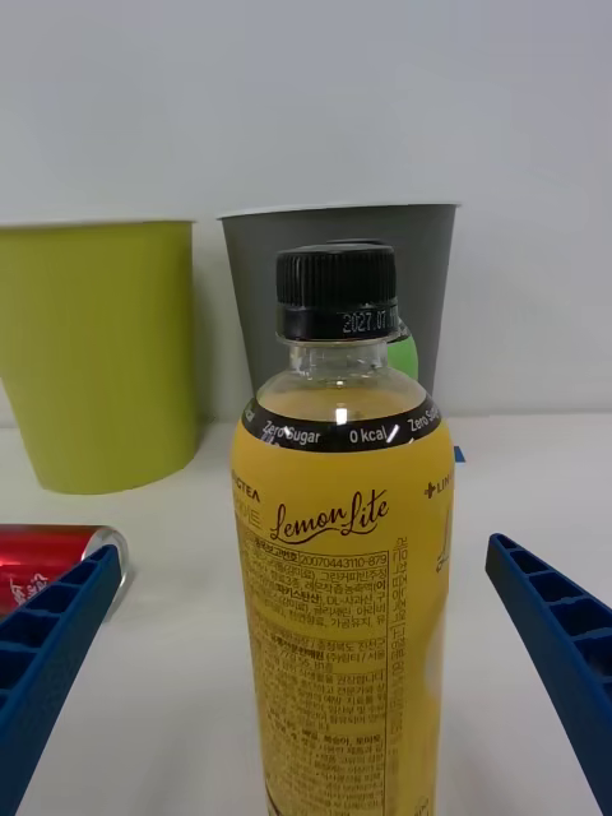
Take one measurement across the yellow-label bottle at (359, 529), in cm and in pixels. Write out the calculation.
Actual size: about 5.6 cm
Opposite edges: (239, 529), (450, 529)
Size in the image = 450 - 239 = 211 px
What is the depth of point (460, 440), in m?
0.53
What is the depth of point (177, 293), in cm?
44.1
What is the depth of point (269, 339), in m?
0.41
